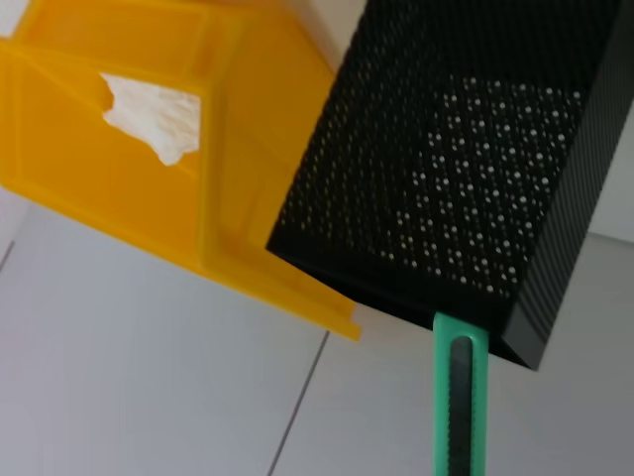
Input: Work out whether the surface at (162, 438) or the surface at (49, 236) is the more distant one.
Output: The surface at (49, 236).
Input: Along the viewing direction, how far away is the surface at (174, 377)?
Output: 50.5 cm.
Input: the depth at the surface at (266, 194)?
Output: 27.6 cm.
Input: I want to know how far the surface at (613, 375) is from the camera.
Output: 35.5 cm.
